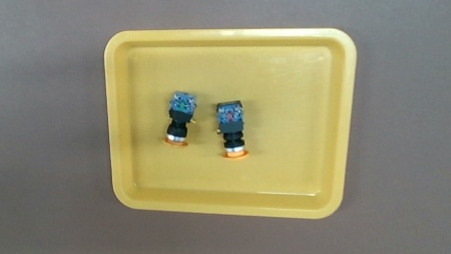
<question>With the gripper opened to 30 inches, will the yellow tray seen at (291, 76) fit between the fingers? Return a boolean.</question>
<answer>true</answer>
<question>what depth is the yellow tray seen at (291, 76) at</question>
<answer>approx. 534 millimeters</answer>
